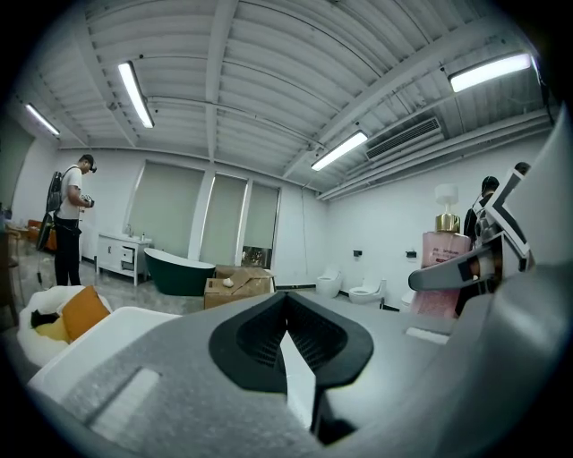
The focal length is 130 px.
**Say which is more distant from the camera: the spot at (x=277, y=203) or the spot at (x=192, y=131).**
spot at (x=277, y=203)

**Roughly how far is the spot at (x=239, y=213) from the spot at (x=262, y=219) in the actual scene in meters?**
0.58

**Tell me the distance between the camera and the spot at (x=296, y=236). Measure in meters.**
3.49

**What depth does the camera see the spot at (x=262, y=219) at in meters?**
3.28

